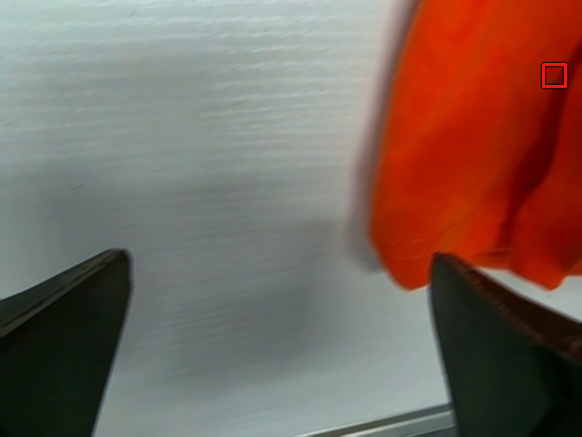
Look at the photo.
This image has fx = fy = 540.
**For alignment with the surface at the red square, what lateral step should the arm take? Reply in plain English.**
Just about 98 millimeters right.

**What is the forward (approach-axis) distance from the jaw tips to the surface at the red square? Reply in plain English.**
Roughly 78 millimeters.

